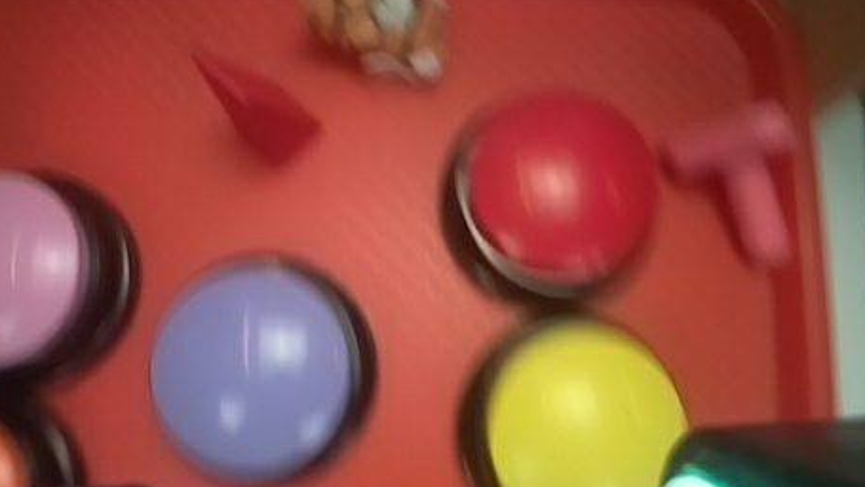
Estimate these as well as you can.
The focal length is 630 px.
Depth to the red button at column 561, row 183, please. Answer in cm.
22.9 cm.
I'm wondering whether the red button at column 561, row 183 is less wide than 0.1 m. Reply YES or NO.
YES.
